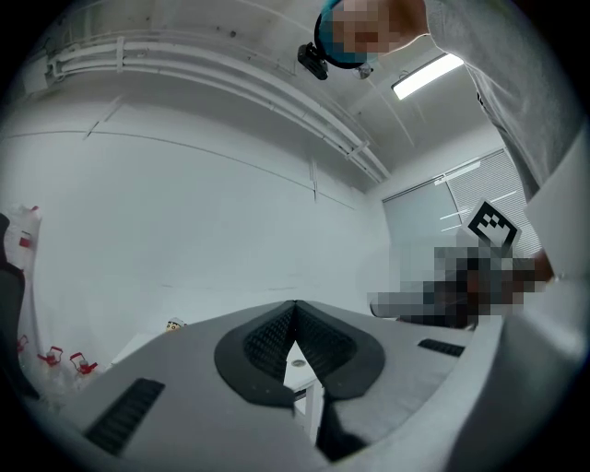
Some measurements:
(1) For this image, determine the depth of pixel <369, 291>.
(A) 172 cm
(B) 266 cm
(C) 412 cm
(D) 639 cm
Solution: (A) 172 cm
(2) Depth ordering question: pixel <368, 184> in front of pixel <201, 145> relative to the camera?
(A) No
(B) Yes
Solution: (A) No
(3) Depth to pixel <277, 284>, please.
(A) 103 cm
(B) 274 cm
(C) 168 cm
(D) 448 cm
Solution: (A) 103 cm
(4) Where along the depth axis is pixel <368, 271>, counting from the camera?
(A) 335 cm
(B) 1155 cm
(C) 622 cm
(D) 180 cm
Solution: (D) 180 cm
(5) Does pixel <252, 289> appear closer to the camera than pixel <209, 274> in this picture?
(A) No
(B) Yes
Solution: (A) No
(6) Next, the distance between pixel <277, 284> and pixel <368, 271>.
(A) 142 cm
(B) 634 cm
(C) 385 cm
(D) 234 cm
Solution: (A) 142 cm
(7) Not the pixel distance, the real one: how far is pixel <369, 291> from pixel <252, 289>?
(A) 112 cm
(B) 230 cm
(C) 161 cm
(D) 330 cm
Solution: (C) 161 cm
